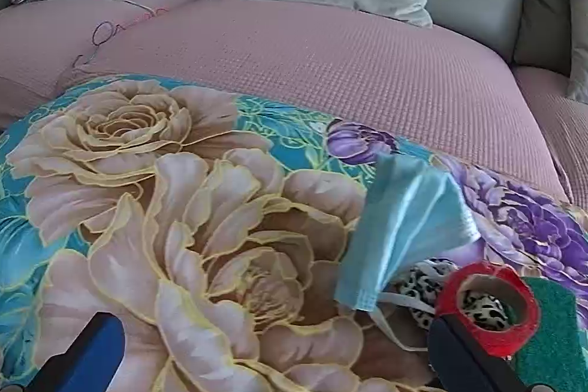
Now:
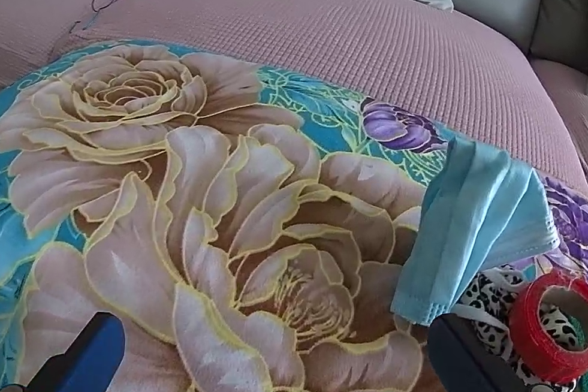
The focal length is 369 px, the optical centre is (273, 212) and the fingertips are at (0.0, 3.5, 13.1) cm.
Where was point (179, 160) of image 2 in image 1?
[165, 182]
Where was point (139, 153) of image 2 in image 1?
[133, 177]
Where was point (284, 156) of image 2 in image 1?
[252, 175]
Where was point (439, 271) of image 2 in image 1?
[365, 264]
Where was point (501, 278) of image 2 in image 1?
[432, 270]
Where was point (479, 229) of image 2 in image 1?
[398, 229]
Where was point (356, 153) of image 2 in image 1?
[317, 169]
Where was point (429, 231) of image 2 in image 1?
[359, 232]
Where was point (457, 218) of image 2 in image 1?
[378, 220]
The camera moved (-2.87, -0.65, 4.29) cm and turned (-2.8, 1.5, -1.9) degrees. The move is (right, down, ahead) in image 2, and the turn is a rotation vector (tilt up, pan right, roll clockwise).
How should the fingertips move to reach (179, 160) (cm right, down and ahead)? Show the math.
Match in image 1: (165, 182)
Lens distortion: small
Corrected for the turn = (165, 182) rotated by (2.8, -1.5, 1.9) degrees = (155, 160)
Disparity in x = 155 - 179 = -24 px
Pixels from centre = 155 - 273 = -118 px
Depth = (focal length × move right - pixels from centre × move ahead) / disparity = (369 × (-2.87) - (-118) × 4.29) / (-24) = (-1059.03 - (-506.22)) / (-24) = -552.81 / (-24) = 23.0 cm
Right of the camera ≈ -6.1 cm
Down from the camera ≈ -3.4 cm
From the fingertips = (right, down, depth) - fingertips = (-6.1, -3.4, 23.0) - (0.0, 3.5, 13.1) = (-6.1, -6.9, 9.9) cm
If I closed now, would that point be between the fingertips? no
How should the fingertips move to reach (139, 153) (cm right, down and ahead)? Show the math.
Match in image 1: (133, 177)
Lens distortion: too large to triangulate
Depth ≈ 22.3 cm
Right of the camera ≈ -8.5 cm
Down from the camera ≈ -3.8 cm
From the fingertips = (right, down, depth) - fingertips = (-8.5, -3.8, 22.3) - (0.0, 3.5, 13.1) = (-8.5, -7.3, 9.2) cm
If I closed now, would that point be between the fingertips? no
